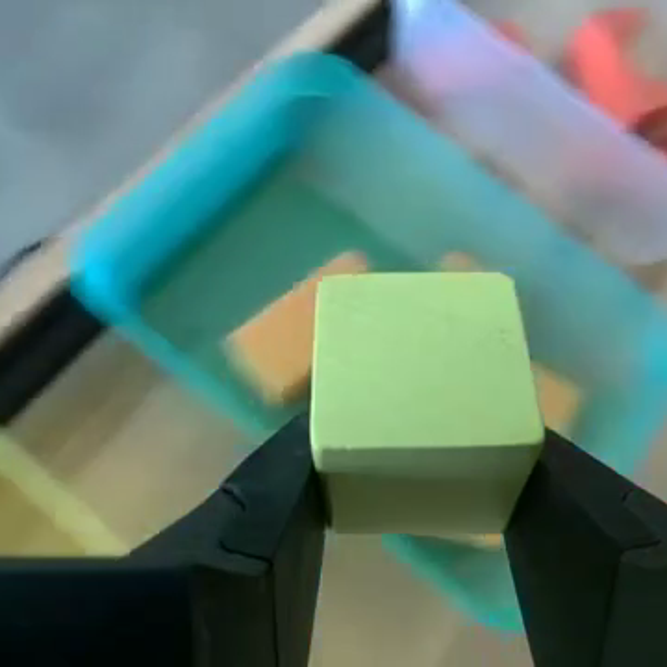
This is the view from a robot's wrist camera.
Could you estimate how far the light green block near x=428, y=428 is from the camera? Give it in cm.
8.4 centimeters
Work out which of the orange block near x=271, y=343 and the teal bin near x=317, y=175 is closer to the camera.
The orange block
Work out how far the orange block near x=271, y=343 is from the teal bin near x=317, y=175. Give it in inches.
3.7 inches
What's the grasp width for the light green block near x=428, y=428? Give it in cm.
3.2 centimeters
